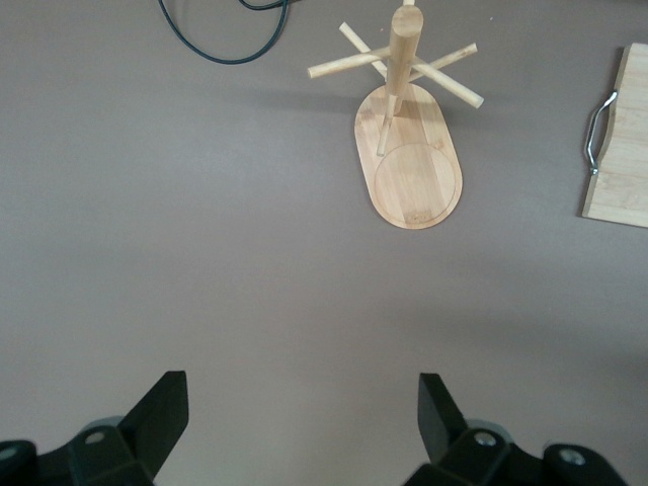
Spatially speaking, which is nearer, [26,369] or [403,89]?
[403,89]

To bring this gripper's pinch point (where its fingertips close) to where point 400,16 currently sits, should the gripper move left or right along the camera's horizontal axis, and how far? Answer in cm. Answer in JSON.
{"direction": "right", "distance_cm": 6.7}

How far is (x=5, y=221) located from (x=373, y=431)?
725 millimetres

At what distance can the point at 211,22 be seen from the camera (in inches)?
23.75

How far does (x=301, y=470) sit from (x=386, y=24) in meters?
0.727

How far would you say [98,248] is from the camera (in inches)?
26.11

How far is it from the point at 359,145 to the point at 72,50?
49.4cm

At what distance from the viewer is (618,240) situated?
0.572 m

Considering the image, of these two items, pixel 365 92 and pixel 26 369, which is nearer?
pixel 365 92

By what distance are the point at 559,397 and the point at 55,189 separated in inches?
35.00

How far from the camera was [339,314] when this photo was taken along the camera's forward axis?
629 millimetres

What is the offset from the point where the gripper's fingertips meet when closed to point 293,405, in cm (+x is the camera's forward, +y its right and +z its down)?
(49.0, -4.7, 20.2)

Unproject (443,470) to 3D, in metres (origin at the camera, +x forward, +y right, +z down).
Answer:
(0.086, 0.026, 0.049)

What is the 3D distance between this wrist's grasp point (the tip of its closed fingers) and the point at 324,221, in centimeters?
46.4

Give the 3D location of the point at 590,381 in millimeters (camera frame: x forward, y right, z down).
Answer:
(597, 405, 206)

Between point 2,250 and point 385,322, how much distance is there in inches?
26.54

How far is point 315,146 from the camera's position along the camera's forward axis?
606 millimetres

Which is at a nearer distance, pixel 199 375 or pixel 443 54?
pixel 443 54

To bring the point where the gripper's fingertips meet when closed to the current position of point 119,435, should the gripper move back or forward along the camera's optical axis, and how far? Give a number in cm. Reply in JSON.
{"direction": "back", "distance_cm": 5.7}

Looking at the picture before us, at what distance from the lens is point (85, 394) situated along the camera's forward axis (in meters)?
0.696

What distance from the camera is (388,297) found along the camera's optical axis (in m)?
0.618

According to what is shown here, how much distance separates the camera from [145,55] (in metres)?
0.620

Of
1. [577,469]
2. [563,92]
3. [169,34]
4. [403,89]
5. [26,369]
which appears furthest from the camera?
[26,369]

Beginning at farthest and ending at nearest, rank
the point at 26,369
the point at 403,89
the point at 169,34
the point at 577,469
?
1. the point at 26,369
2. the point at 169,34
3. the point at 403,89
4. the point at 577,469

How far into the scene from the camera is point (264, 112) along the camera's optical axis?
60.9 cm

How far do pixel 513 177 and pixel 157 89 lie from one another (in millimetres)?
570

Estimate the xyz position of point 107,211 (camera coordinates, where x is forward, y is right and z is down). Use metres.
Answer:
(0.654, -0.368, -0.061)
